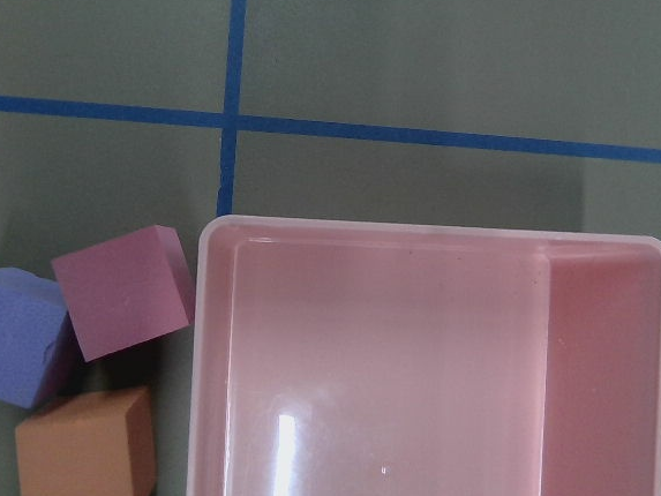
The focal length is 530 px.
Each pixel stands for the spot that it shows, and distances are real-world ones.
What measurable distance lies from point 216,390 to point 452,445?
0.17 m

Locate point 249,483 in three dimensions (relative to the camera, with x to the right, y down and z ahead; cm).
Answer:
(-5.5, 16.0, 36.3)

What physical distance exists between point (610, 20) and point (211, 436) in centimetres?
39.4

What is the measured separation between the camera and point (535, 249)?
365 millimetres

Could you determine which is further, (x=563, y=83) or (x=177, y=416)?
(x=563, y=83)

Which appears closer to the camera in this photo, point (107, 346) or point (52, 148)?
point (107, 346)

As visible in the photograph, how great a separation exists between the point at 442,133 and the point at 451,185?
0.122 ft

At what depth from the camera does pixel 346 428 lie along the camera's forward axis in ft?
1.21

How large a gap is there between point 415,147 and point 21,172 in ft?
0.87

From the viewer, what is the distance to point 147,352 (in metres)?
0.35

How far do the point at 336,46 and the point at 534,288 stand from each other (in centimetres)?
22.0

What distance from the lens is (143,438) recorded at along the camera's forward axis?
33.2 centimetres

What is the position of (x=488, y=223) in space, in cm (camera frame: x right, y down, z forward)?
(11.2, -1.8, 38.1)

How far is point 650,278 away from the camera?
299 millimetres

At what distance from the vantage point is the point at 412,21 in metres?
0.37

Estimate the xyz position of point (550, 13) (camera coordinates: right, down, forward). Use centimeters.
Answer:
(15.8, -16.9, 38.3)

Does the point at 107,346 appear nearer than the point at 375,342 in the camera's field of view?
Yes

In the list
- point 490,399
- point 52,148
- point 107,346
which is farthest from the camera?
point 490,399

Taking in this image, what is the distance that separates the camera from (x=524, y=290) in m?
0.38

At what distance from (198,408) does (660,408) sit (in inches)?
9.65

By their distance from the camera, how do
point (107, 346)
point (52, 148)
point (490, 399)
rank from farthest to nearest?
point (490, 399) > point (52, 148) > point (107, 346)

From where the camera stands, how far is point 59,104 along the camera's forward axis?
345 millimetres

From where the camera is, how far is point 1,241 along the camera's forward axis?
1.123 feet
